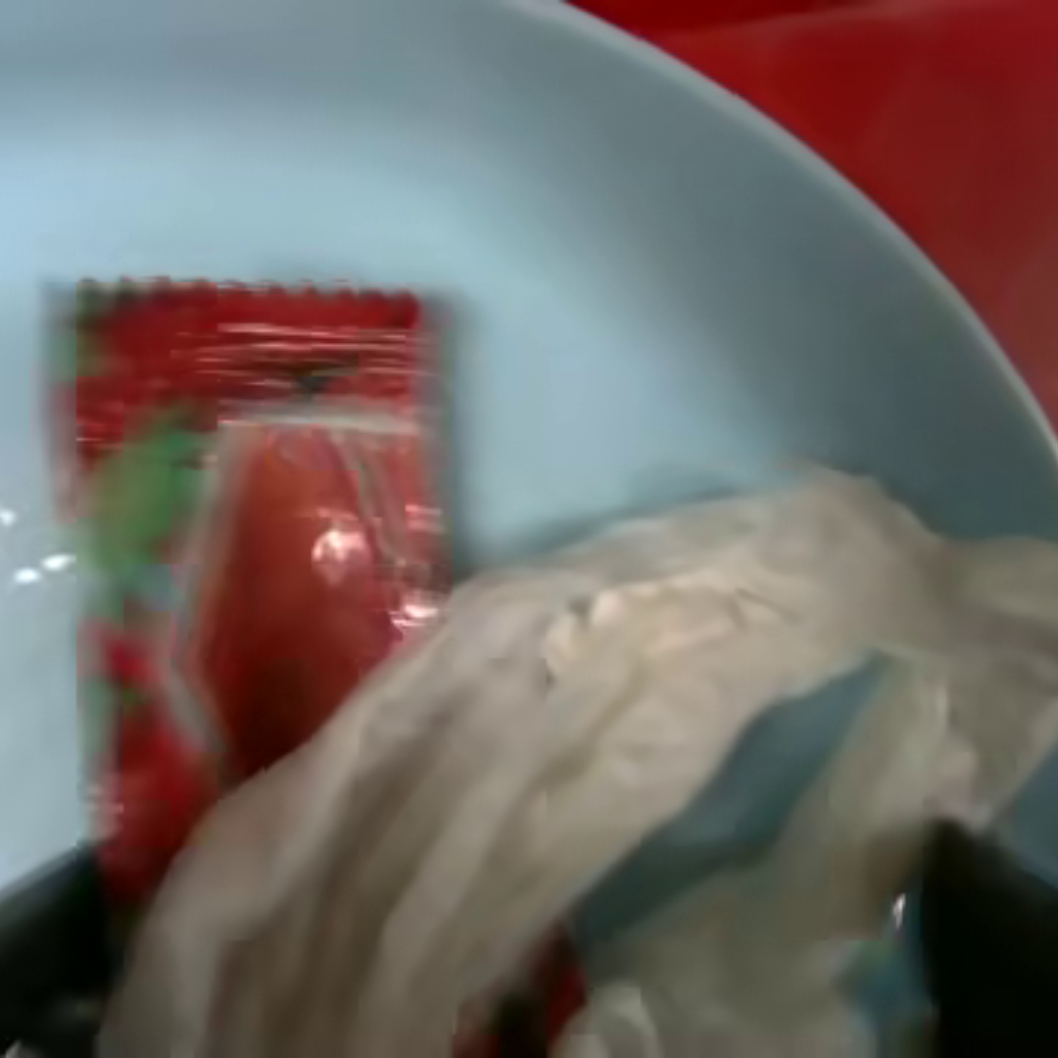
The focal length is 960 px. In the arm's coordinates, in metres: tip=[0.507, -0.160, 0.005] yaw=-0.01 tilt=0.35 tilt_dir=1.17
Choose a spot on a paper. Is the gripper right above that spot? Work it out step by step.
Paper: at (401, 839)
Spot straight below the gripper: (538, 869)
Gap right in the image: about -0.013 m
Gap up in the image: about 0.008 m
Image right, in the arm's axes = (cos(yaw), sin(yaw)) = (cos(-0.01), sin(-0.01)) = (1.000, -0.010)
Image up, in the arm's axes = (-sin(yaw), cos(yaw)) = (0.010, 1.000)
Move = gap right * image right + gap up * image up = -0.013 * (1.000, -0.010) + 0.008 * (0.010, 1.000) = (-0.013, 0.008) m
New position = tip + move = (0.507, -0.160) + (-0.013, 0.008) = (0.494, -0.152) m
Distance to move = sqrt((-0.013)^2 + 0.008^2) = 0.015 m
Lined up (within 0.02 m)? 0.015 < 0.02, so yes
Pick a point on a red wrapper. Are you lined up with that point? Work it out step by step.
Red wrapper: at (242, 530)
Spot straight below the gripper: (538, 869)
Gap right in the image: about -0.027 m
Gap up in the image: about 0.035 m
Image right, in the arm's axes = (cos(yaw), sin(yaw)) = (cos(-0.01), sin(-0.01)) = (1.000, -0.010)
Image up, in the arm's axes = (-sin(yaw), cos(yaw)) = (0.010, 1.000)
Move = gap right * image right + gap up * image up = -0.027 * (1.000, -0.010) + 0.035 * (0.010, 1.000) = (-0.027, 0.035) m
New position = tip + move = (0.507, -0.160) + (-0.027, 0.035) = (0.480, -0.125) m
Distance to move = sqrt((-0.027)^2 + 0.035^2) = 0.044 m
Lined up (within 0.02 m)? 0.044 >= 0.02, so no
